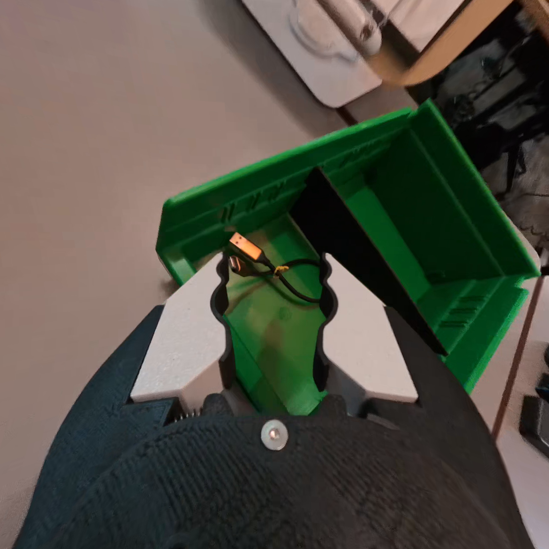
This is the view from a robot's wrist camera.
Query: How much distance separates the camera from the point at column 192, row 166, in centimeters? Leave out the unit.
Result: 24.0
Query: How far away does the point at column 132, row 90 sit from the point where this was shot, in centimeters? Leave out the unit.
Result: 23.4
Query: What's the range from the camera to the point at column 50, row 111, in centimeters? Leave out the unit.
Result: 20.4
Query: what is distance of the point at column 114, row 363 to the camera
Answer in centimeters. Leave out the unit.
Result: 6.8
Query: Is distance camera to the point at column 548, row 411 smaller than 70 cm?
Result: Yes.
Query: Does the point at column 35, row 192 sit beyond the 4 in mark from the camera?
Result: Yes.
